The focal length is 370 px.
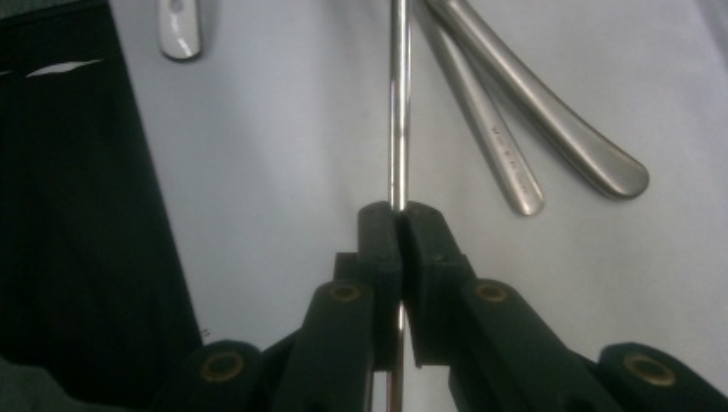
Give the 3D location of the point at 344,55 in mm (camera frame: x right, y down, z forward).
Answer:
(-8, -63, 157)

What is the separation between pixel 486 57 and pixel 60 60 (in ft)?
1.058

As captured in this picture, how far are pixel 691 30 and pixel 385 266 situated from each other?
0.182 meters

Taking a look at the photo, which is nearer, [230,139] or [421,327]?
[421,327]

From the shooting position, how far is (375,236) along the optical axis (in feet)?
0.288

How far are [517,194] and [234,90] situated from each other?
12.4 centimetres

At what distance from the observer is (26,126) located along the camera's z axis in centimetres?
21.5

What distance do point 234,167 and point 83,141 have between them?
12.7 cm

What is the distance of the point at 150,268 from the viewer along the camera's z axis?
0.663ft

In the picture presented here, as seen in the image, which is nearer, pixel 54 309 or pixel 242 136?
pixel 242 136

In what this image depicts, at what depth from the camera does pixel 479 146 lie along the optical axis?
0.500 ft

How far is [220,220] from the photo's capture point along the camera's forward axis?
0.488ft

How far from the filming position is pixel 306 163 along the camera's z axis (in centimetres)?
15.1

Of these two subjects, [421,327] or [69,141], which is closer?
[421,327]

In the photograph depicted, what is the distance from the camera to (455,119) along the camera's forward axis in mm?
154

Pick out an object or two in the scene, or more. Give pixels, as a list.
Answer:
- thin steel rod (395,110)

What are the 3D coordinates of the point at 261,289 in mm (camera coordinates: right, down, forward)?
(-40, 32, 146)

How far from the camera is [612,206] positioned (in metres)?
0.150
